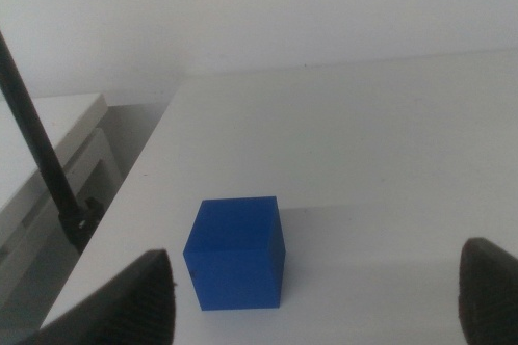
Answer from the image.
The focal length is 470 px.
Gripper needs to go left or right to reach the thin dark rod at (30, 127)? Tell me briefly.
Confirmed: left.

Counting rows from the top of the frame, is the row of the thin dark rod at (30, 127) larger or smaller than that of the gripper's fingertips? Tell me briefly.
The row number is smaller for the thin dark rod at (30, 127).

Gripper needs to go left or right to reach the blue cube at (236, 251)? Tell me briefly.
Confirmed: left.

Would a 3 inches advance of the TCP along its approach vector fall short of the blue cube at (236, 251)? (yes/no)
yes

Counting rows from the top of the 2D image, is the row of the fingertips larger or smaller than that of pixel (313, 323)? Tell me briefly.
The row number is smaller for the fingertips.

